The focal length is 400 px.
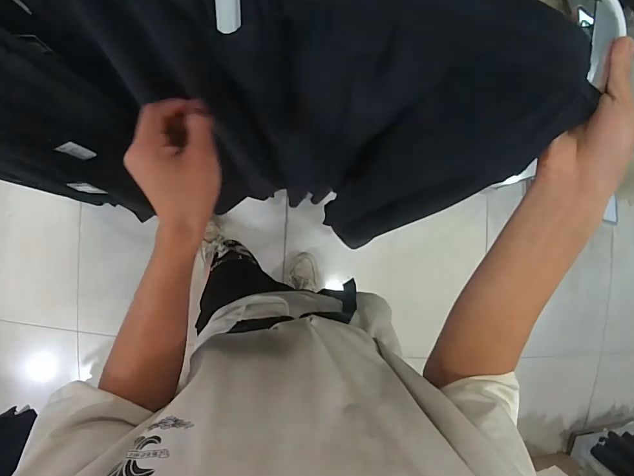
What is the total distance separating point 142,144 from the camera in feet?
0.945

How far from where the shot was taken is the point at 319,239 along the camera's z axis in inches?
58.81

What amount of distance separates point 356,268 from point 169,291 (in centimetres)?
123.8

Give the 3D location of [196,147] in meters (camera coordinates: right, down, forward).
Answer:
(-0.095, -0.074, 0.308)

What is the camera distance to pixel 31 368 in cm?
129.8

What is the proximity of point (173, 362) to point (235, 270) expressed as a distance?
0.422 metres

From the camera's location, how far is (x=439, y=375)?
0.383 metres

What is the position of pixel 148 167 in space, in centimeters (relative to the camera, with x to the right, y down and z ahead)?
(-13.3, -5.9, 29.8)

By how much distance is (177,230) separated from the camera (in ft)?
1.064

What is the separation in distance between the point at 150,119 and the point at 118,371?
24.0 cm

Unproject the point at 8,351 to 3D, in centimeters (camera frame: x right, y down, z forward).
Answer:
(-128.7, 47.7, 127.2)

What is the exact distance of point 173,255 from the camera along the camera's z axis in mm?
330

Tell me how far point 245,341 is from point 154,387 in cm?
10.6

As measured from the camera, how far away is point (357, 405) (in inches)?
12.47

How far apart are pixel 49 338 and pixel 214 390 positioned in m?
1.447

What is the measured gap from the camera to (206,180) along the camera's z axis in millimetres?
318

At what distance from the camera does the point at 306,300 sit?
0.521 meters
